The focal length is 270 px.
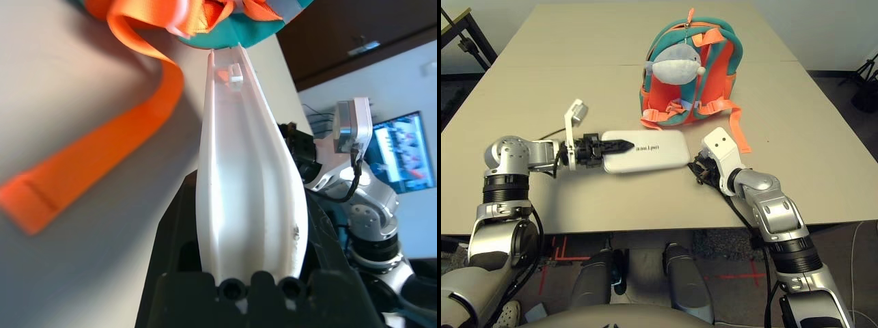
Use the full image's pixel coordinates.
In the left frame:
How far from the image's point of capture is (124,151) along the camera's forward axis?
0.181 meters

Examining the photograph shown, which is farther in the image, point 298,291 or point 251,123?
point 251,123

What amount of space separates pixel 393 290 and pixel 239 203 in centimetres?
39.9

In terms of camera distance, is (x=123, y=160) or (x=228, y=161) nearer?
(x=228, y=161)

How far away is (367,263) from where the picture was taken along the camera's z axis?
15.05 inches

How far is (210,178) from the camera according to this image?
0.278 feet

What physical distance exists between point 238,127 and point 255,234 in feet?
0.140

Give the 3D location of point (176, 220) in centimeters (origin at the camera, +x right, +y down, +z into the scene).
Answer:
(-1.4, 1.8, 8.8)

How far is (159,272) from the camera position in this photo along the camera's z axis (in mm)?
71

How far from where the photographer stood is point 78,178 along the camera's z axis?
149 mm

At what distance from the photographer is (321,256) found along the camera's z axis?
0.073 m

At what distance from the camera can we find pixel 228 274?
0.073m

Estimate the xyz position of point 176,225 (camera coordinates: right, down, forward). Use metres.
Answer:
(-0.013, 0.019, 0.085)

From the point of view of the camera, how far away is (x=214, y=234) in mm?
77

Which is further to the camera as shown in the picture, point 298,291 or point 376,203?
point 376,203

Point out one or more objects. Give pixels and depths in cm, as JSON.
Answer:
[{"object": "case", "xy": [242, 157], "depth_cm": 9.1}]

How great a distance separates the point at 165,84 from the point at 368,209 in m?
0.289
